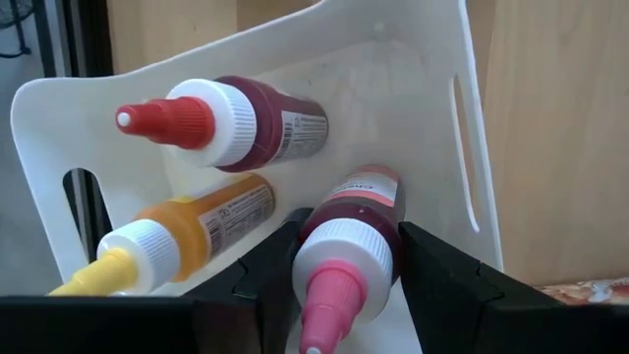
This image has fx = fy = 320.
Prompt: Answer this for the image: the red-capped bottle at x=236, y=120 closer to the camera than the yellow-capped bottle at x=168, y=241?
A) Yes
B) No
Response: A

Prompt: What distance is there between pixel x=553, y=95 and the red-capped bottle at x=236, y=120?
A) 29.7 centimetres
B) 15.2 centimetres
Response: B

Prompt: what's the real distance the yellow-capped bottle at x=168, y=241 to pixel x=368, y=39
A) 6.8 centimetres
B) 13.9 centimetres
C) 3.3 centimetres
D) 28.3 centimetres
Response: B

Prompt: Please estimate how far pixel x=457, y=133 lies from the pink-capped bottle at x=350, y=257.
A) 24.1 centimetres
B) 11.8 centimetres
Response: B

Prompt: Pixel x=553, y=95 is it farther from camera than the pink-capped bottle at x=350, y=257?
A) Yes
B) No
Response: A

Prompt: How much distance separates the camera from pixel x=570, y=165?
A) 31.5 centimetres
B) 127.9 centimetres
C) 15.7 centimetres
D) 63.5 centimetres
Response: C

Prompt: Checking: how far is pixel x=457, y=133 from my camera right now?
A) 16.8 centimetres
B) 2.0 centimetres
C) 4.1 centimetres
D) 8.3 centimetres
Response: A

